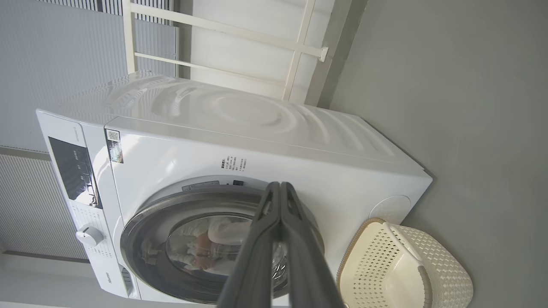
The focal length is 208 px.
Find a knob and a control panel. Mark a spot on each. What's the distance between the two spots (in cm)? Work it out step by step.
Knob: pixel (89, 235), depth ≈ 42.4 cm
Control panel: pixel (72, 170), depth ≈ 37.0 cm
Offset across the image ≈ 14.4 cm
Depth offset = 42.4 − 37.0 = 5.4 cm
Straight-line distance = √(offset across the image² + depth offset²) = √(14.4² + 5.4²) = 15.4 cm
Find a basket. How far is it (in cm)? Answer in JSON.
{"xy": [402, 265], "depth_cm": 51.4}
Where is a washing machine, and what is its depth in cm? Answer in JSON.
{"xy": [265, 141], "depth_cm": 41.4}
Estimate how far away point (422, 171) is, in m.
0.460
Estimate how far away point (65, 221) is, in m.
1.321
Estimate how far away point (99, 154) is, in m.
0.354
